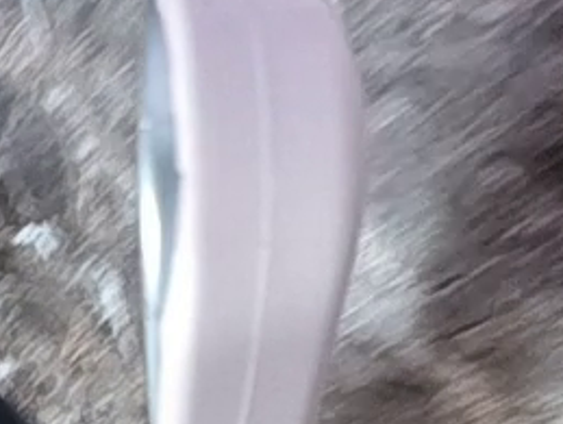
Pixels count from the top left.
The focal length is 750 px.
In this image, the depth of the spot at (498, 283) is roughly 158 millimetres.
A straight line from the spot at (42, 142) to the spot at (416, 281) would be 153 millimetres long.
The spot at (92, 281) appears at a camera distance of 251 millimetres.
Of the spot at (503, 214) and the spot at (246, 9), nearest the camera position is the spot at (246, 9).
The z-distance from the camera to the spot at (416, 281) is 171 millimetres.
The camera is separated from the spot at (77, 418) by 271 millimetres.
From the look of it, the spot at (42, 142) is 260 millimetres from the camera.
